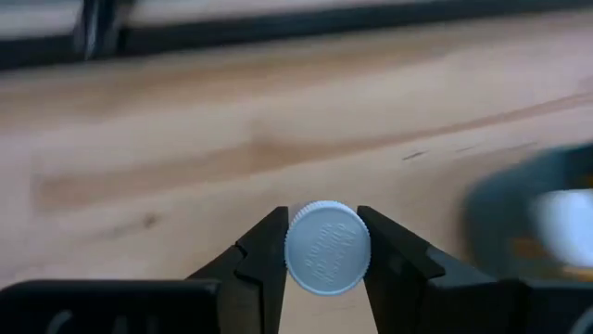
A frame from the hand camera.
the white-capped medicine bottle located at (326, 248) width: 2.5 centimetres
